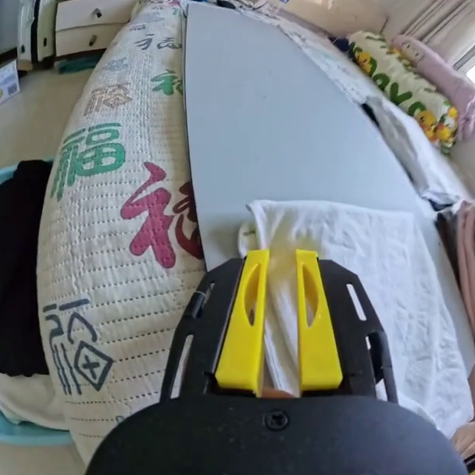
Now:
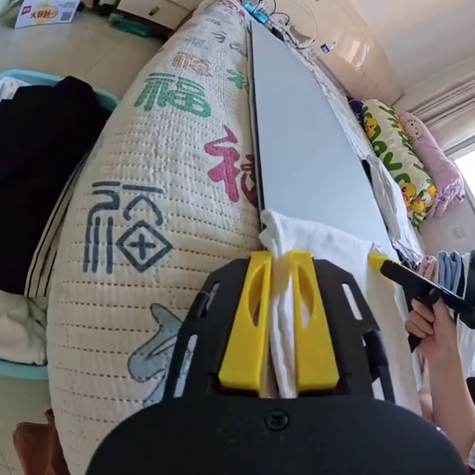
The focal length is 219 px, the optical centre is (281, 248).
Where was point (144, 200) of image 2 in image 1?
[76, 318]
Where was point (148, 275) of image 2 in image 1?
[103, 392]
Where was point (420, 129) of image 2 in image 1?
[419, 49]
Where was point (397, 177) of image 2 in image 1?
[410, 109]
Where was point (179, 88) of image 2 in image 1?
[88, 145]
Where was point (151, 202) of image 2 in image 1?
[83, 318]
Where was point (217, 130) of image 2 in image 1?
[136, 176]
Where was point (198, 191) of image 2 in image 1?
[122, 280]
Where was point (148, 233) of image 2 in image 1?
[90, 353]
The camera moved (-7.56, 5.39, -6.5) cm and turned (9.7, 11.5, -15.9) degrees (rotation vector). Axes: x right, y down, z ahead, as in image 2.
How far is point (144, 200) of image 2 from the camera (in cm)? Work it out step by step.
Match in image 1: (76, 318)
Lens distortion: too large to triangulate
Estimated depth: about 13.6 cm
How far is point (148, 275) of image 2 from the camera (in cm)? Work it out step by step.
Match in image 1: (103, 392)
Lens distortion: too large to triangulate
Estimated depth: about 12.0 cm
